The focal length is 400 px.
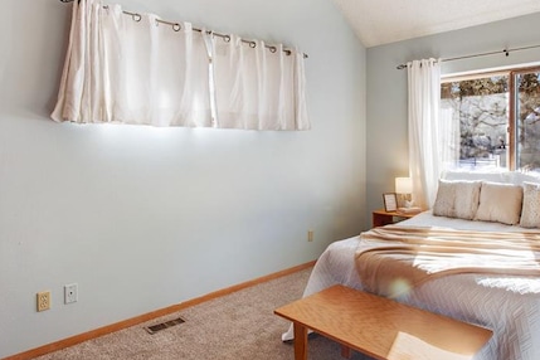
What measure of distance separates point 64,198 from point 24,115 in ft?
1.77

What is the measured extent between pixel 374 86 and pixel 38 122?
3486 mm

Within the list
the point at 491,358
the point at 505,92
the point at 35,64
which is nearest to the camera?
the point at 491,358

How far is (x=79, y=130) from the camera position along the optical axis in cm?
258

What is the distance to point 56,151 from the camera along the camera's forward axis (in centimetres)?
251

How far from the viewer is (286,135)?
3773 mm

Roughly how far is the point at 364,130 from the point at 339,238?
1335 millimetres

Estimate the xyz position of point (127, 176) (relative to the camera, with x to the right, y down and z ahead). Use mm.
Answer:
(-971, -28, 2809)

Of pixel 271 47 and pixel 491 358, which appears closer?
pixel 491 358

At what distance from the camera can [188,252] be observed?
3166 millimetres

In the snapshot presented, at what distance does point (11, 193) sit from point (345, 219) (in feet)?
10.4

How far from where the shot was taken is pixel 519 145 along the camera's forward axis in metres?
3.60

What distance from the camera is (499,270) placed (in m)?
1.94

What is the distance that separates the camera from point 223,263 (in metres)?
3.38

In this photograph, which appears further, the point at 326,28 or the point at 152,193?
the point at 326,28

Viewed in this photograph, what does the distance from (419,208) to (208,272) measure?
7.45 ft

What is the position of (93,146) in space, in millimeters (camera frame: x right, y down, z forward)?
(-1134, -223, 2649)

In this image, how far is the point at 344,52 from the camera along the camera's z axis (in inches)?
171

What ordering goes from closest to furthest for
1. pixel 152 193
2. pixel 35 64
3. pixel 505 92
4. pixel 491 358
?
pixel 491 358, pixel 35 64, pixel 152 193, pixel 505 92

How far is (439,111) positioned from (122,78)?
3049 millimetres

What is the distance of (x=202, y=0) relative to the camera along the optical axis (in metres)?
3.10

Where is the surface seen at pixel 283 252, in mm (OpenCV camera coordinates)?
(143, 687, 3836)

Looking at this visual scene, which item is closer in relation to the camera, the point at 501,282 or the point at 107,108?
the point at 501,282
